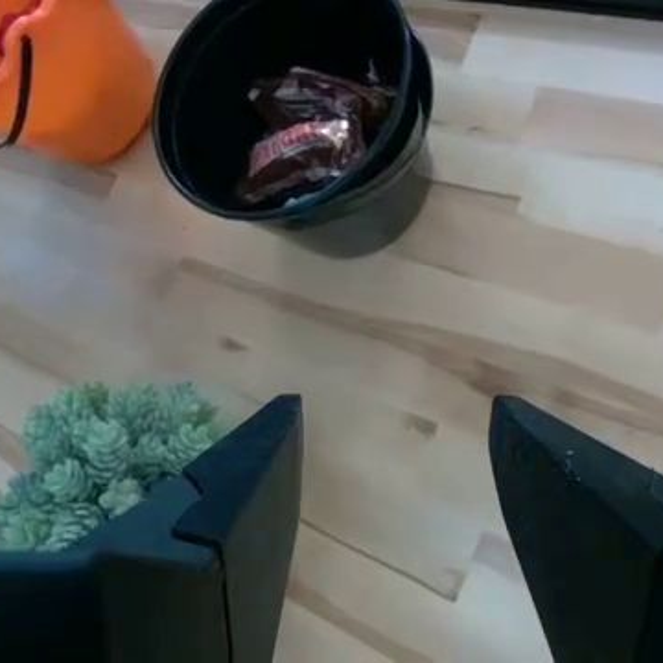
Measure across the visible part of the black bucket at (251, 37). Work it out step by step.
Actual size ≈ 14.7 cm
Edge pixels: (153, 127), (426, 127)
Size in pixels = 426 - 153 = 273 px
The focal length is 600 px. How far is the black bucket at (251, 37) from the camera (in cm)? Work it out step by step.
Distance = focal length * actual size / size in pixels = 600 * 14.7 / 273 = 32.3 cm
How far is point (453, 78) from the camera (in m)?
0.397
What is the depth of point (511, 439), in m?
0.094
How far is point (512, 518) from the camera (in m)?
0.096
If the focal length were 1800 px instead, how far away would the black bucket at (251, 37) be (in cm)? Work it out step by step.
Distance = focal length * actual size / size in pixels = 1800 * 14.7 / 273 = 96.9 cm
